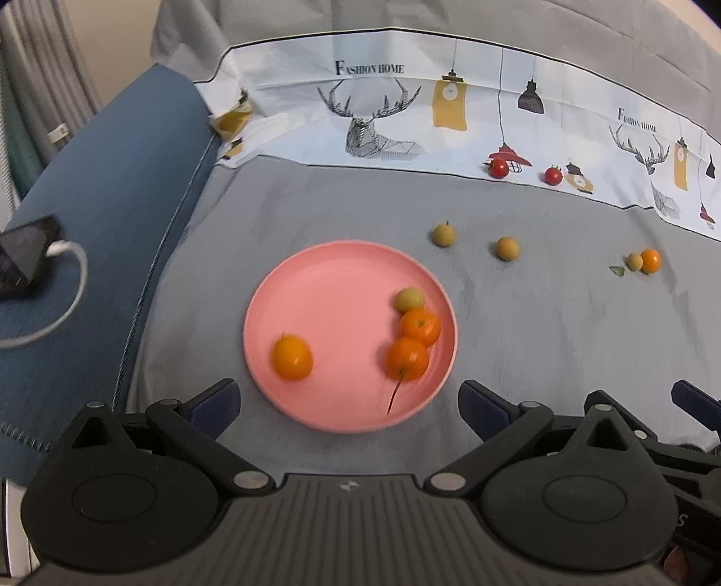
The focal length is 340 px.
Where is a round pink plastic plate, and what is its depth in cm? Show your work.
Location: (331, 295)
Edge pixels: (243, 336), (457, 336)
Span in the image = 457 - 243 = 214 px
Physical span ~ 19.9 cm
Depth = focal length * physical span / span in the image = 340 * 19.9 / 214 = 31.6 cm
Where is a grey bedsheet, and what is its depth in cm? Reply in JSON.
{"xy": [552, 328], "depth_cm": 32.8}
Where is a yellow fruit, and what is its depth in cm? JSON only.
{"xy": [507, 247], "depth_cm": 36.9}
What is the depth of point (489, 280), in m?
0.36
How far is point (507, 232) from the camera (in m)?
0.40
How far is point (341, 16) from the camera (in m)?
0.41
